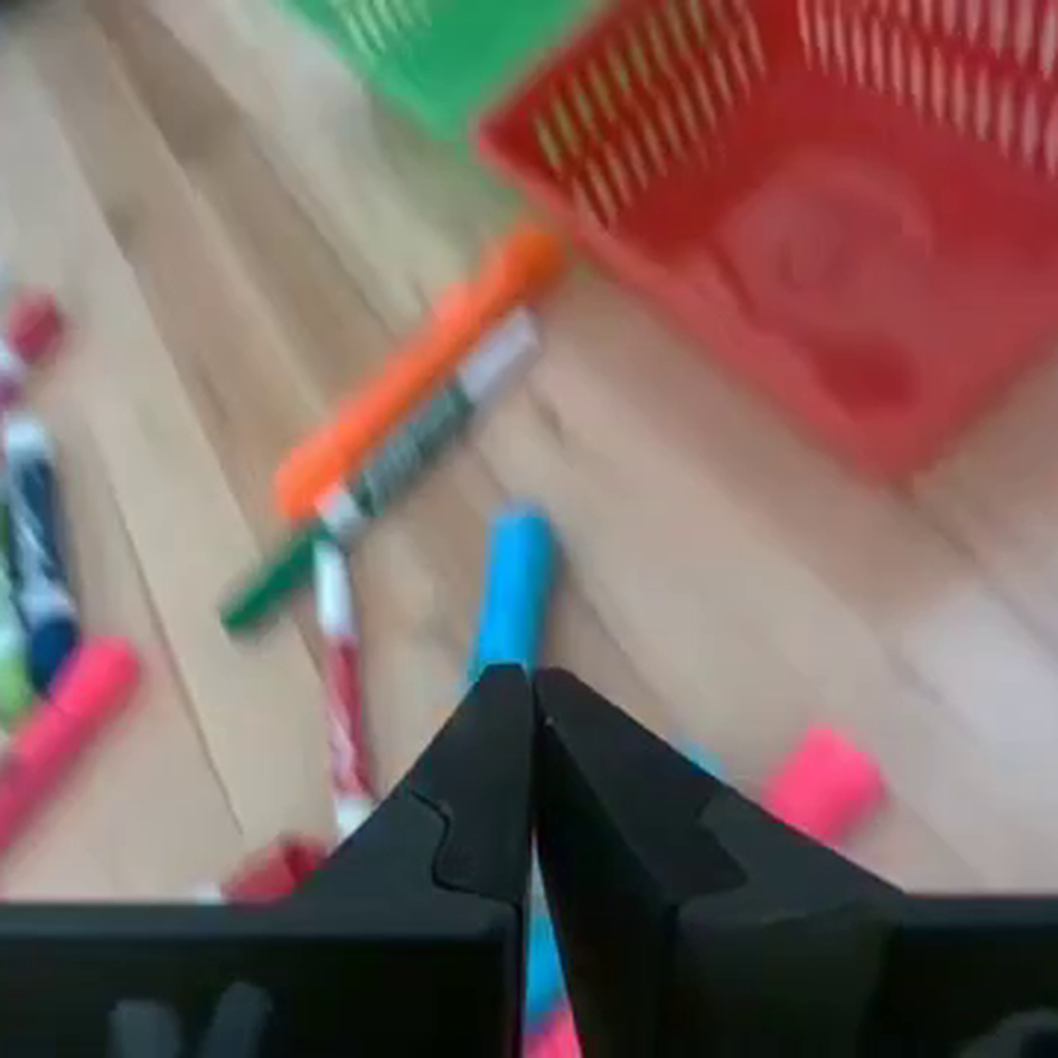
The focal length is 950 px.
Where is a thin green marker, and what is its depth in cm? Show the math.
Location: (427, 430)
Endpoints: (227, 629), (535, 327)
Size in pixels = sqrt((535 - 227)**2 + (629 - 327)**2) = 431 px
True size ~ 13.6 cm
Depth = focal length * true size / size in pixels = 950 * 13.6 / 431 = 30.0 cm
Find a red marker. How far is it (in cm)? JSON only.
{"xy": [24, 342], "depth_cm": 40.8}
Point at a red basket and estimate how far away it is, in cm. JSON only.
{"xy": [874, 177], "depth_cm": 26.5}
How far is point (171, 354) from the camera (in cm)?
37.9
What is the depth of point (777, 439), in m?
0.25
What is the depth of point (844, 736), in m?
0.22
